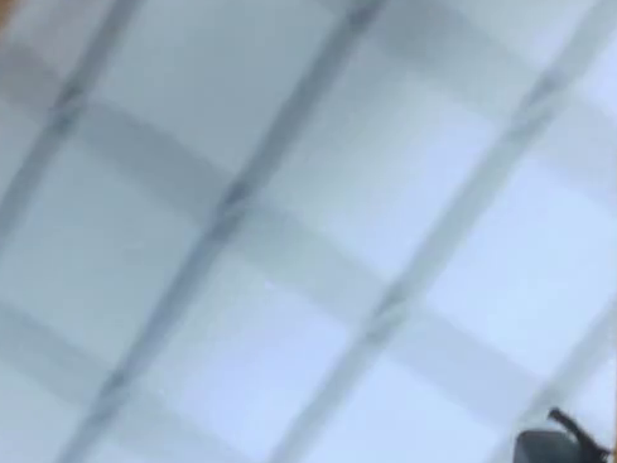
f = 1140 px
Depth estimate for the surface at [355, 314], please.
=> 9.3 inches
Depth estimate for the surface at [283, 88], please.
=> 8.9 inches
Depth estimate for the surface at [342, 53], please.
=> 8.8 inches
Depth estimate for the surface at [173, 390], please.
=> 9.6 inches
